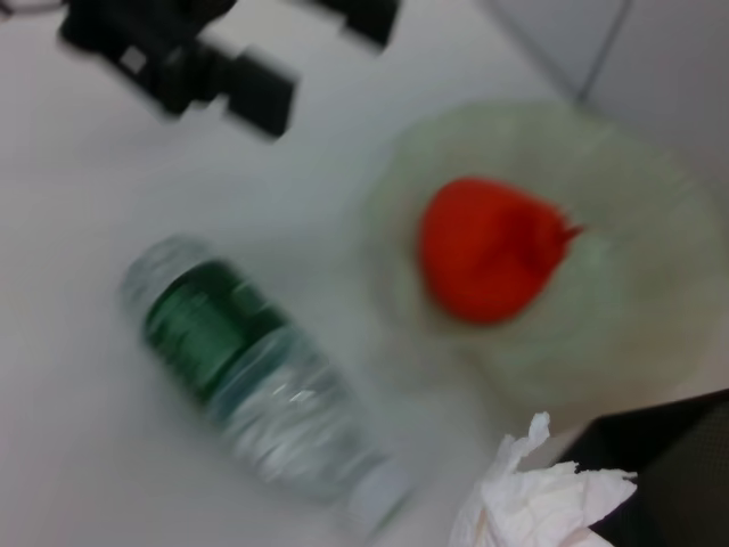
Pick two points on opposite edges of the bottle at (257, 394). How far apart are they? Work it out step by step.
Real span ≈ 6.0 cm
Endpoints: (218, 426), (316, 347)
Span in the image = √((316 − 218)² + (426 − 347)²) = 126 px
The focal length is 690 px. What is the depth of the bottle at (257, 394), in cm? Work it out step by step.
Distance from the camera = focal length × real span / span in the image = 690 × 6.0 / 126 = 32.9 cm
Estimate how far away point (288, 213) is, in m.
0.460
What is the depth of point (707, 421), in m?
0.292
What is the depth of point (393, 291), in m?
0.433
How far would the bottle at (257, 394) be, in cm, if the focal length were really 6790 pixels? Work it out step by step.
Distance from the camera = focal length × real span / span in the image = 6790 × 6.0 / 126 = 323.3 cm
